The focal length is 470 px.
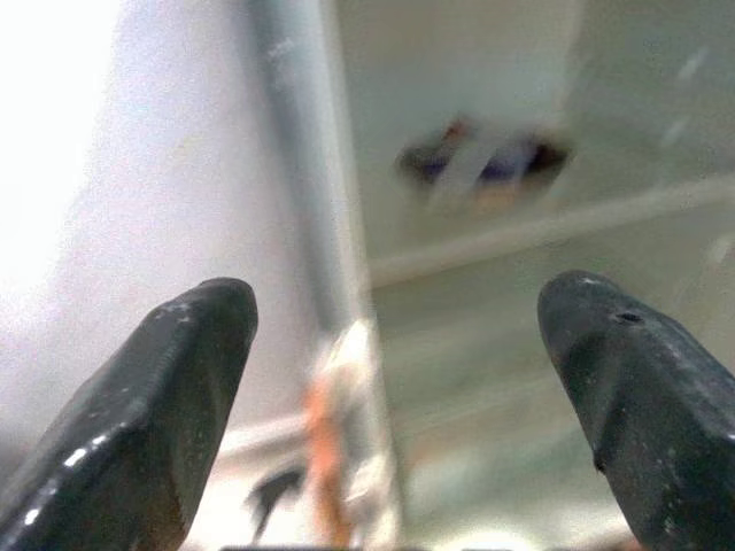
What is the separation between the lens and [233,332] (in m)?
0.087

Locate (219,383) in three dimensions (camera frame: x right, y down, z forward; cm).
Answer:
(-2.6, 1.8, 8.0)

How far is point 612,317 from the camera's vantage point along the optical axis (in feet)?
0.251

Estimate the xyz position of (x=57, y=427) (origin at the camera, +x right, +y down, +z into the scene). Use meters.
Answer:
(-0.039, 0.019, 0.058)

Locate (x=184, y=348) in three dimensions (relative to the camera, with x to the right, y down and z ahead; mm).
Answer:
(-27, 10, 68)

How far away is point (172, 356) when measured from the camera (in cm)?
6.5

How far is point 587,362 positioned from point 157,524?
0.072 metres

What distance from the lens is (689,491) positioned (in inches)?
2.32

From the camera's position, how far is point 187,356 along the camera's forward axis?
0.224ft

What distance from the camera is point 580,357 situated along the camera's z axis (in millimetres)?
85

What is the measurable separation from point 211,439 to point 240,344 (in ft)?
0.065

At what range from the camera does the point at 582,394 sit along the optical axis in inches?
3.32

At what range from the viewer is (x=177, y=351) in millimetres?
66

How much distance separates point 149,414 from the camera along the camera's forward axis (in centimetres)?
6.0
